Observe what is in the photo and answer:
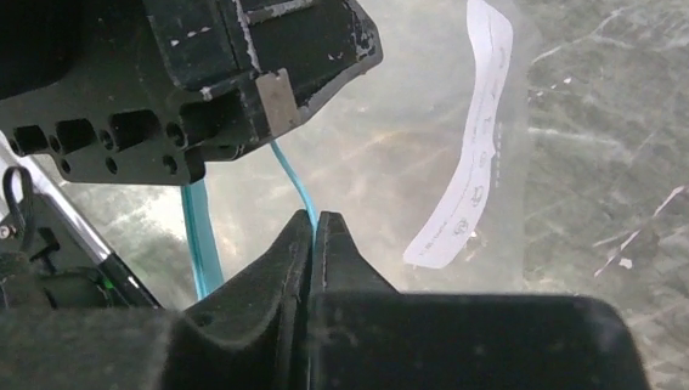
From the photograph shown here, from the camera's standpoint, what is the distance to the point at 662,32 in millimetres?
353

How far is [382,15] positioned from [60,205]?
29.4 cm

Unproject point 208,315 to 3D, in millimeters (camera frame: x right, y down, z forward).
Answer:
(-19, 17, 76)

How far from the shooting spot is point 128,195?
0.410 meters

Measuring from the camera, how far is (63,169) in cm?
11.3

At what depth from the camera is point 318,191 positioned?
0.386m

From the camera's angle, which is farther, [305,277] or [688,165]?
[688,165]

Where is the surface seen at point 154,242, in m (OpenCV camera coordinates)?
(-0.145, 0.036, 0.405)

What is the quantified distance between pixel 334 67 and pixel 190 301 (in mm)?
302

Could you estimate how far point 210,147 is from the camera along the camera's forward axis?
97mm

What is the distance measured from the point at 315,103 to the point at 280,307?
6.2cm

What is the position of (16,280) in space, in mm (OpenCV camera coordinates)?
(-182, 47, 293)

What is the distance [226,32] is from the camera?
7.8 centimetres

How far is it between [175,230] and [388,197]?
6.44 inches

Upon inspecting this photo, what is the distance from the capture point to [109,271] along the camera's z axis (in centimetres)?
40.6

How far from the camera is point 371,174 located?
0.381m

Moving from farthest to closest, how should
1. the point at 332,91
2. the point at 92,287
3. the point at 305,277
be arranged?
the point at 92,287, the point at 332,91, the point at 305,277

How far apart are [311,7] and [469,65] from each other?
0.866ft

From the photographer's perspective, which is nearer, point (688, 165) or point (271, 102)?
point (271, 102)

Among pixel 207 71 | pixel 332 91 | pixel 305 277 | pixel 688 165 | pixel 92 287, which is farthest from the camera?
pixel 92 287

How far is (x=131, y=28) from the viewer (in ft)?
0.253

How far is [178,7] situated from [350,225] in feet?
1.028

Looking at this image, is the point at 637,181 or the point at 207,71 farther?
the point at 637,181
